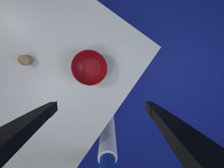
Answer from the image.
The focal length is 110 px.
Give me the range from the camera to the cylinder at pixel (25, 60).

38.5 cm

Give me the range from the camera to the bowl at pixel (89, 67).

41.7 cm

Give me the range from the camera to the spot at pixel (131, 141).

156.1 cm

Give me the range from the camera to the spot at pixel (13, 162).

52.9 cm

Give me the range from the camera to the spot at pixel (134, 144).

157.7 cm

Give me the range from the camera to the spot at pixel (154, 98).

139.9 cm

